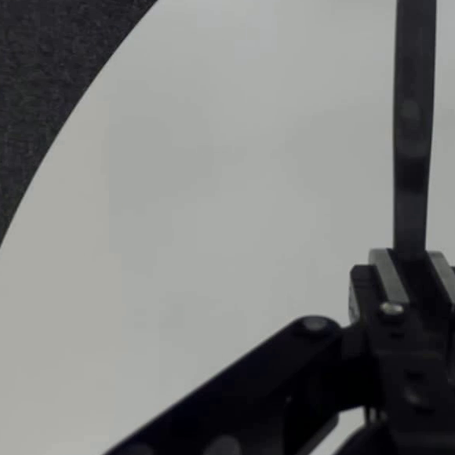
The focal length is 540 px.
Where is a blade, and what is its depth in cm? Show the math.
Location: (416, 134)
Edge pixels: (393, 99), (433, 100)
Apparent size = sqrt((433 - 393)^2 + (100 - 99)^2) = 40 px
True size: about 1.1 cm
Depth = focal length * true size / apparent size = 540 * 1.1 / 40 = 14.8 cm
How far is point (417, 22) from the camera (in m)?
0.15
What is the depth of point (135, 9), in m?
1.19
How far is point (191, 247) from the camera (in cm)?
35.5
